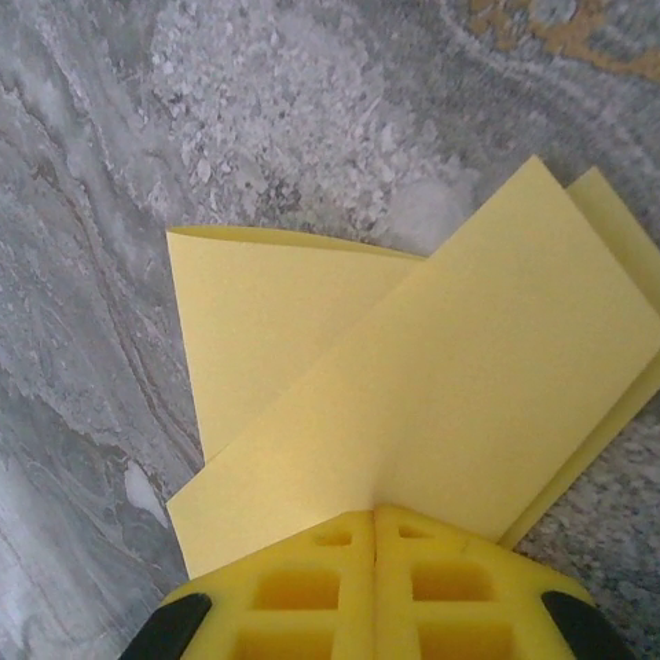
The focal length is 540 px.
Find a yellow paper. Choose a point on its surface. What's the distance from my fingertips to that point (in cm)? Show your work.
Where the fingertips would meet: pixel (377, 533), depth ≈ 9.3 cm
Yellow paper: pixel (454, 399), depth ≈ 7.4 cm
Forward = object depth - fingertip depth = 7.4 - 9.3 = -1.9 cm
Right of the fingertips ≈ 1.0 cm
Down from the fingertips ≈ -2.6 cm
Distance = √(forward² + right² + down²) = √((-1.9)² + 1.0² + (-2.6)²) = 3.4 cm
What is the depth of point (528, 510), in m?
0.074
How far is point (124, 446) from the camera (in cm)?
15.4
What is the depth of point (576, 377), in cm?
6.3
